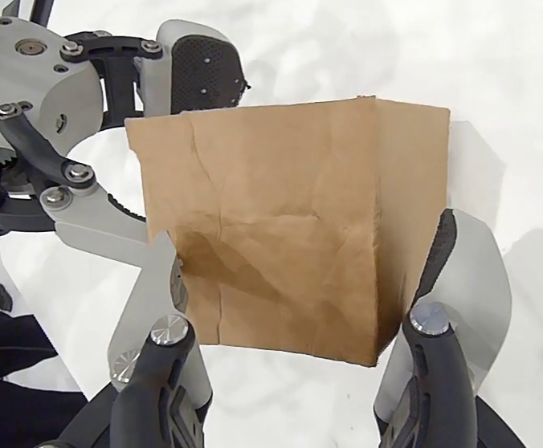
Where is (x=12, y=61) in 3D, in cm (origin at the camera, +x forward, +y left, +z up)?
(15.9, 10.2, 6.3)

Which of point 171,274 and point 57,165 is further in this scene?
point 57,165

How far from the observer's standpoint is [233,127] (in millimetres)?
121

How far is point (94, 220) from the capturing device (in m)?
0.15

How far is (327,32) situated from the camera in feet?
0.74

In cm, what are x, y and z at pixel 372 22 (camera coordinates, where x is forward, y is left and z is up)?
(20.7, -5.1, 10.9)

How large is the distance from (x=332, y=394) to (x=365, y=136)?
0.16 meters

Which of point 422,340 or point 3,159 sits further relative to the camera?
point 3,159

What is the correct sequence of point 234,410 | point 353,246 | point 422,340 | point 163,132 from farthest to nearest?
point 234,410 → point 163,132 → point 353,246 → point 422,340

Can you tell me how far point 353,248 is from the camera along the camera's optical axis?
10.4cm

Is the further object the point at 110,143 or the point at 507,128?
the point at 110,143

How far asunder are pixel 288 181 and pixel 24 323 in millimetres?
987

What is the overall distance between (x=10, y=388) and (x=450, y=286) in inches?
37.00

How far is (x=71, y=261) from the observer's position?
1.321 feet

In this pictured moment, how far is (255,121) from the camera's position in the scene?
117mm

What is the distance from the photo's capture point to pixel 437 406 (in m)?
0.07

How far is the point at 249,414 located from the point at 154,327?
0.19 m

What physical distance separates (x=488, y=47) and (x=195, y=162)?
0.14m

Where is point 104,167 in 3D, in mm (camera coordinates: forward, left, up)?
(370, 157, 50)

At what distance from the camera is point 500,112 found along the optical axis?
0.17 metres

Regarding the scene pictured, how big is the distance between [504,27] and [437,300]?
14.8 cm

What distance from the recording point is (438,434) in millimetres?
62

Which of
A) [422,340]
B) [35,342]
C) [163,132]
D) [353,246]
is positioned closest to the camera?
[422,340]
